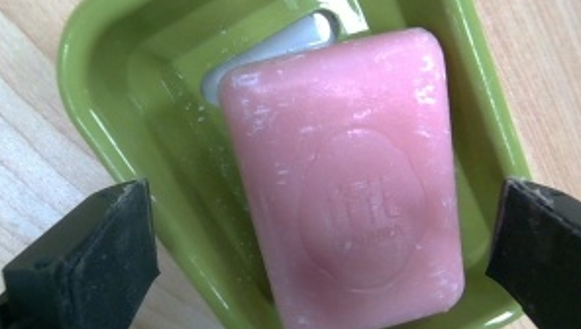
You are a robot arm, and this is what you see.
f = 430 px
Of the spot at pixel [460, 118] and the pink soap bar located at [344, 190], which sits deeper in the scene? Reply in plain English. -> The spot at pixel [460, 118] is the farther one.
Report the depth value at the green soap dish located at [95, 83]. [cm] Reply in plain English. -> Approximately 9.6 cm.
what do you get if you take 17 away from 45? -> 28
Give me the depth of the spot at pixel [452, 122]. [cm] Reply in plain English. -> Depth: 11.6 cm.
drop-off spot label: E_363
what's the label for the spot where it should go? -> E_363
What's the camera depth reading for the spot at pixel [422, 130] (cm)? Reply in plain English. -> Maybe 9.1 cm.
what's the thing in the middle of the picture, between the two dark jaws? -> a pink bar of soap
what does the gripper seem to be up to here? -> it looks like it's either about to pick up a pink bar of soap from a green dish or has just put it there.
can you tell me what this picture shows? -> a pink bar of soap sits in a shiny green dish on a light wooden surface, with a pale grey object partly under it and dark gripper jaws on both sides.
